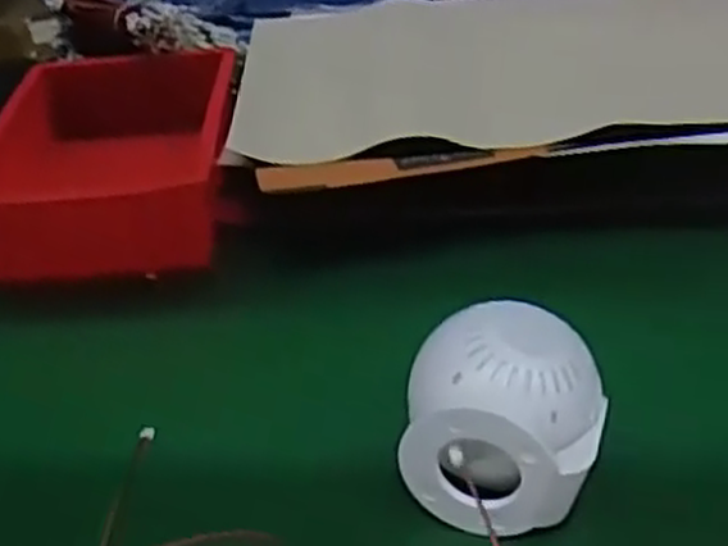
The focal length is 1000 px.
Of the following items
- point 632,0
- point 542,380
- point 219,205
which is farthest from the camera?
point 632,0

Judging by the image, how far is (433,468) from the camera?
0.54m

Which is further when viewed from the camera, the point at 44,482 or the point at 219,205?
the point at 44,482

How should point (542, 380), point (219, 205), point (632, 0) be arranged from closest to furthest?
point (542, 380)
point (219, 205)
point (632, 0)

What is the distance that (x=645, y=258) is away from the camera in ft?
2.94

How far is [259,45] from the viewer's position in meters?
0.95

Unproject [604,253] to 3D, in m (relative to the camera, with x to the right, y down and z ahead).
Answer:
(0.213, -0.018, 0.899)

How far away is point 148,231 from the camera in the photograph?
768mm

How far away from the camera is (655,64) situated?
0.89 metres

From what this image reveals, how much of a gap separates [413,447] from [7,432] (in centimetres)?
64.0

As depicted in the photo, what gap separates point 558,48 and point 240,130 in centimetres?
30.3

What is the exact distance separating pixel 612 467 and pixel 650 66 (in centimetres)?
35.4

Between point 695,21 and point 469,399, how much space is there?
57.7 cm

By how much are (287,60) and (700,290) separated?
0.42 meters

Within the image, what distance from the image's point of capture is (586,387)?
0.56m

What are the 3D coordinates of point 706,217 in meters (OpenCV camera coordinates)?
(0.296, -0.048, 0.880)

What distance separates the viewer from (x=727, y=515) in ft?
2.88

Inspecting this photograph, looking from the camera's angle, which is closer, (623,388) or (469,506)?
(469,506)

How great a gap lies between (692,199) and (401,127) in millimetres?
271

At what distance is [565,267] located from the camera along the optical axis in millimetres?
904

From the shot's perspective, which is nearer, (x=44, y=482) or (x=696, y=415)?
(x=696, y=415)

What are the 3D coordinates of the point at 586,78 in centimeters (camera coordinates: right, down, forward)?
(19.1, -16.7, 86.9)

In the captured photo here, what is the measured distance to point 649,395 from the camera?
902 millimetres
